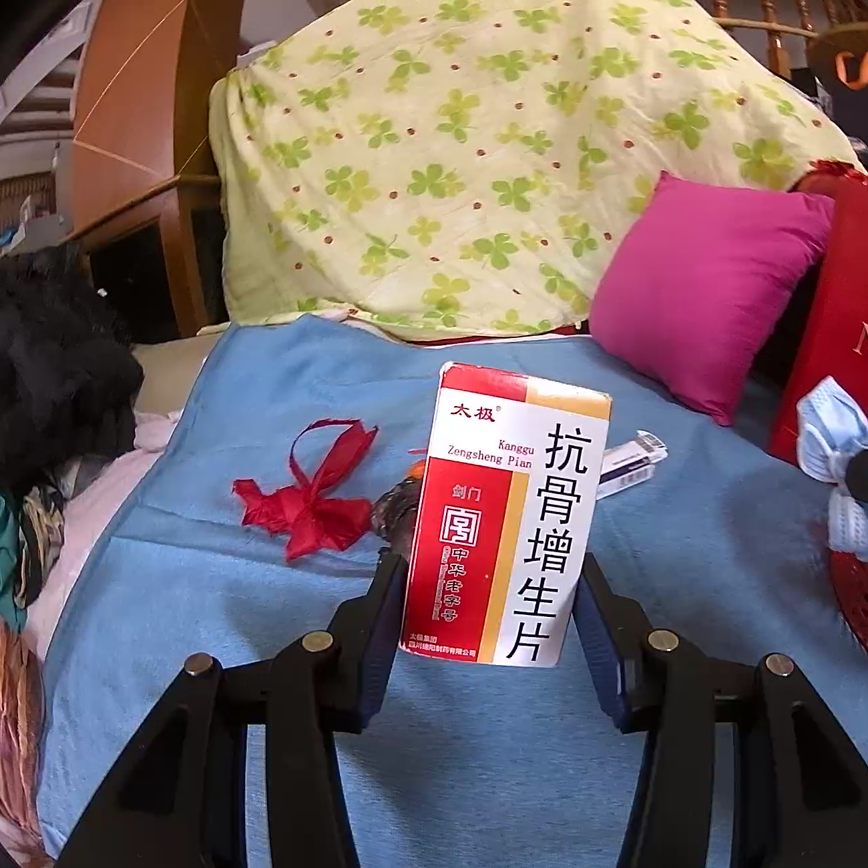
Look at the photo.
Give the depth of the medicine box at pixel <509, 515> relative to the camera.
0.103 m
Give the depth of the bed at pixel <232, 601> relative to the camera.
0.255 m
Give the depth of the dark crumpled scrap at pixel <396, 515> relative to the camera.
0.286 m
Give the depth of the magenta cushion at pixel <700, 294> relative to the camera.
0.438 m
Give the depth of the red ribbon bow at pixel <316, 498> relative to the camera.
0.325 m
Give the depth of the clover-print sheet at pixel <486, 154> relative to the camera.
0.780 m
